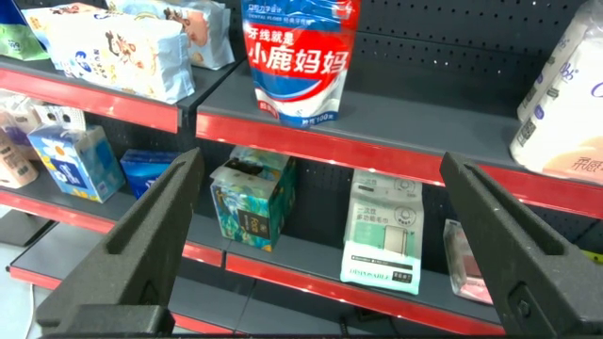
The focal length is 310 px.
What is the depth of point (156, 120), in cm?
47.6
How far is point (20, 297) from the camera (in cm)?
110.0
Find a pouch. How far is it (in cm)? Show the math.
Location: (301, 56)
Opposite edges: (249, 63), (350, 63)
Span in the image = 350 - 249 = 101 px
Physical span ≈ 13.4 cm
Depth = focal length * physical span / span in the image = 310 * 13.4 / 101 = 41.1 cm
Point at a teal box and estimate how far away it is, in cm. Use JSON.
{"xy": [251, 192], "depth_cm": 61.6}
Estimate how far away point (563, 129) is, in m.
0.36
